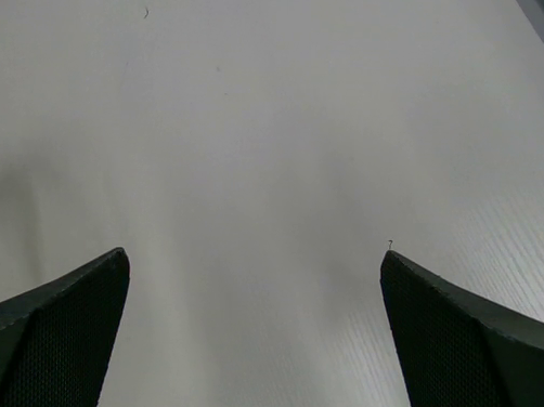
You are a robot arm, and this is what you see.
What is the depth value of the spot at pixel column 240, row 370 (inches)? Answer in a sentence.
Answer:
The z-distance from the camera to the spot at pixel column 240, row 370 is 13.3 inches.
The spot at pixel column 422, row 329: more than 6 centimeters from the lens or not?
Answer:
Yes
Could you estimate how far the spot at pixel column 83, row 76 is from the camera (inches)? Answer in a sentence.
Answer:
Relative to the camera, the spot at pixel column 83, row 76 sits at a depth of 17.8 inches.
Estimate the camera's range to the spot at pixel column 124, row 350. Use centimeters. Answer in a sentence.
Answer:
The distance between the lens and the spot at pixel column 124, row 350 is 37.7 centimeters.
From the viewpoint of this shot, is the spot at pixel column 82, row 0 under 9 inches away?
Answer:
No
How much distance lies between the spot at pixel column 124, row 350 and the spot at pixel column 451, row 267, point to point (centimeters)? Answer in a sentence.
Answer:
The actual distance between the spot at pixel column 124, row 350 and the spot at pixel column 451, row 267 is close to 28.4 centimeters.
